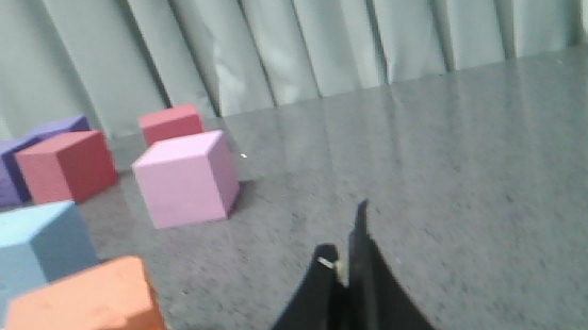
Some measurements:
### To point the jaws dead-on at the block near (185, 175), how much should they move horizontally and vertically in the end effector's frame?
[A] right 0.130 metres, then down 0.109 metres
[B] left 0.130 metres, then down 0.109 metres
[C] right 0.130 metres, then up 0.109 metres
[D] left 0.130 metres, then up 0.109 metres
B

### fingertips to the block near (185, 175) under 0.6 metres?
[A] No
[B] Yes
B

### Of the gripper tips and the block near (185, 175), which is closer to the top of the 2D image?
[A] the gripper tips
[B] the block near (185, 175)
B

